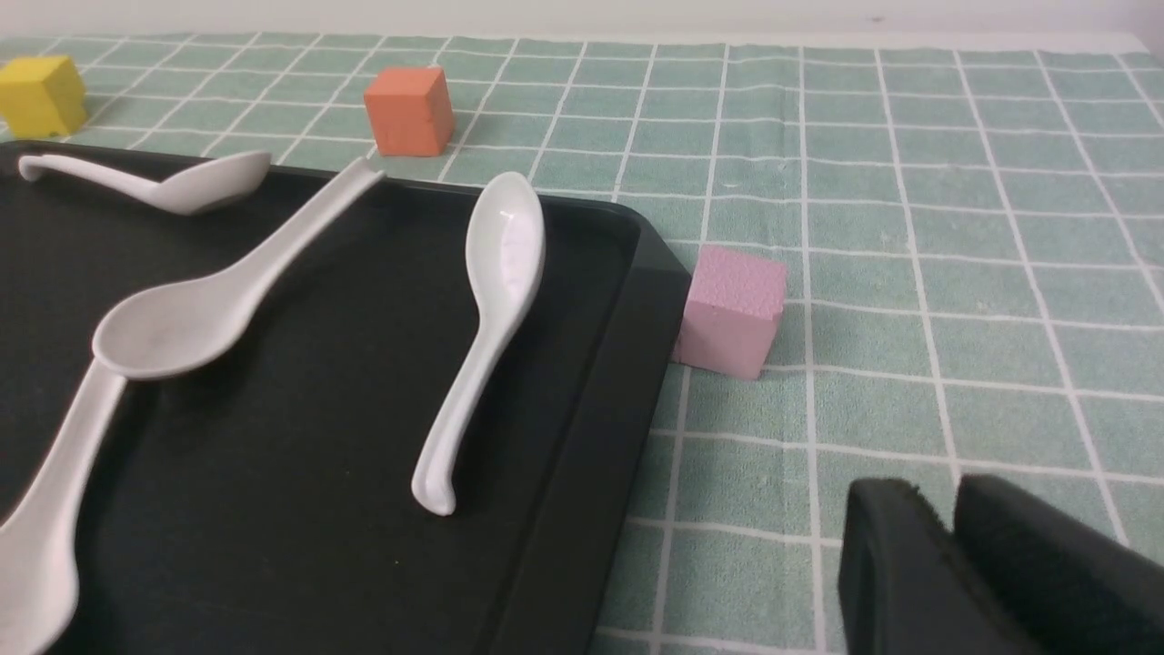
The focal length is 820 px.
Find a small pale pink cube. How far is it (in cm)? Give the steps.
Location: (732, 310)
Edges: (717, 372), (748, 255)
Size in the image = √((748 − 717)² + (372 − 255)²) = 121 px
True size ≈ 4.6 cm
Distance from the camera = focal length × true size / size in the image = 820 × 4.6 / 121 = 31.2 cm
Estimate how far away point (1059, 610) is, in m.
0.085
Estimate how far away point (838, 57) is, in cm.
51.2
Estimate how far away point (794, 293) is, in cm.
35.1
